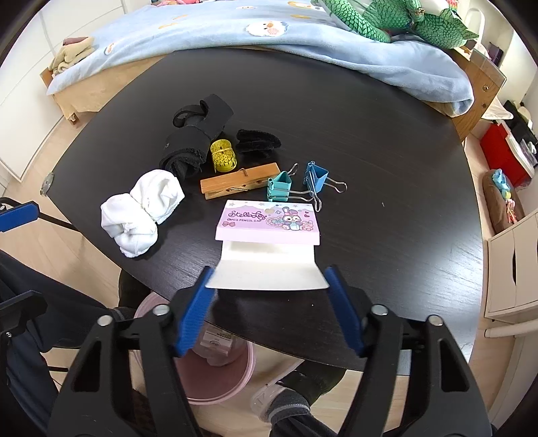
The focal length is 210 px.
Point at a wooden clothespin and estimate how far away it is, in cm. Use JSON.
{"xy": [240, 185], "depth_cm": 15.2}
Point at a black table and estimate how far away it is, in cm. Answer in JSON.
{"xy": [387, 161], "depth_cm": 17.7}
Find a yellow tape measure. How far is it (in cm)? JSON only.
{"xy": [223, 155], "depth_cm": 15.9}
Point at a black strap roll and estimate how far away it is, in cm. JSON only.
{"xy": [197, 141], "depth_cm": 14.6}
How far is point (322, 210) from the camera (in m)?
0.15
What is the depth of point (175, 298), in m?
0.08
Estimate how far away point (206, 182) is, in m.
0.15
